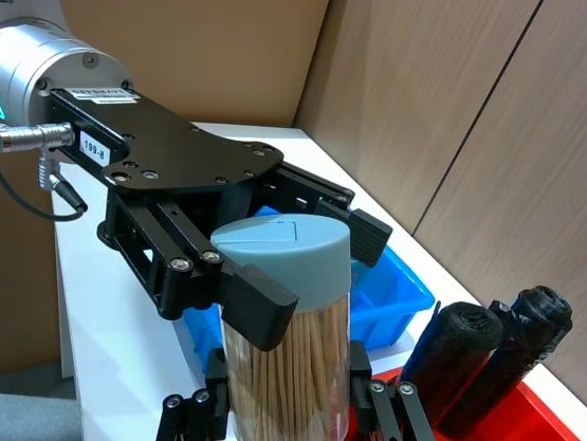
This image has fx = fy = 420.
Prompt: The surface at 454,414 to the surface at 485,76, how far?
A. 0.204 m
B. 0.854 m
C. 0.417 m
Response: C. 0.417 m

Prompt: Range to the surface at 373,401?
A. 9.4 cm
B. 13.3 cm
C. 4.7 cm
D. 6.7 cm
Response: B. 13.3 cm

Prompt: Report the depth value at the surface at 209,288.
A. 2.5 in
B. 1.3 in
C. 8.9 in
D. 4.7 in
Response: D. 4.7 in

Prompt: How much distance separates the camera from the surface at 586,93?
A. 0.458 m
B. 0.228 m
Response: A. 0.458 m

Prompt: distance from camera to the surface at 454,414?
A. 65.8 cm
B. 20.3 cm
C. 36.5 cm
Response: C. 36.5 cm

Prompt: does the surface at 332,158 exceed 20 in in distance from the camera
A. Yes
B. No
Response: A. Yes

